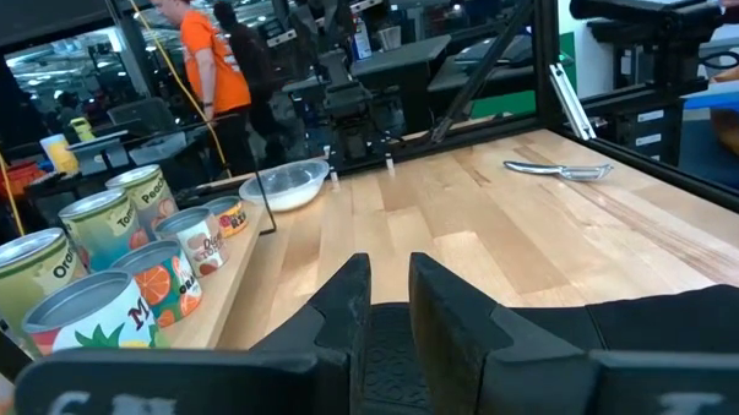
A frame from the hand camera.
Which way should you move, and how far in each direction, so you point directly at the cans at (90,279), in m? Answer in a sentence.
Answer: To center the cans at (90,279) on the tool axis, the gripper moves 0.195 m to the left and 0.094 m down.
How far does the TCP still need to travel forward to reach the level of the cans at (90,279), in m? Answer in a sentence.
Answer: The remaining forward travel before the fingers are even with the cans at (90,279) is 0.145 m.
